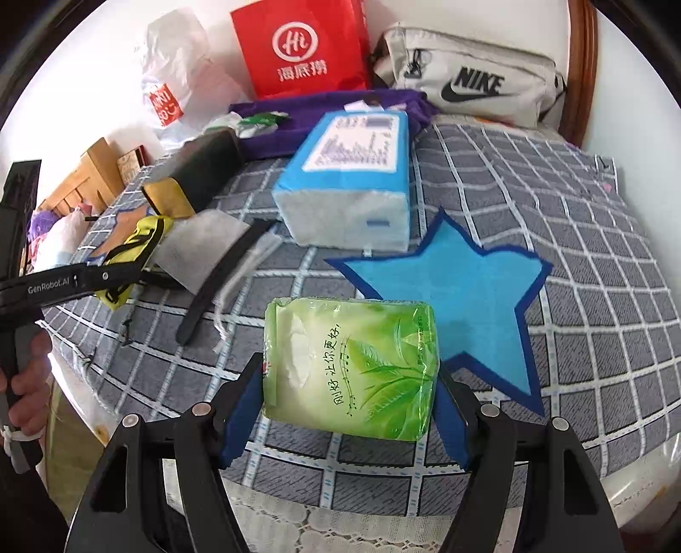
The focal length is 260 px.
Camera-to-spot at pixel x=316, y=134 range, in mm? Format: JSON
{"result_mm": 203}

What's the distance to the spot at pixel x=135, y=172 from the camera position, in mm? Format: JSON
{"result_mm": 638}

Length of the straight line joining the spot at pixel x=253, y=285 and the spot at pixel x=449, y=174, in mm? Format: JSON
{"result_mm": 217}

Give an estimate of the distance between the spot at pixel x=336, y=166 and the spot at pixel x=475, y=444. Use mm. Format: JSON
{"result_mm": 170}

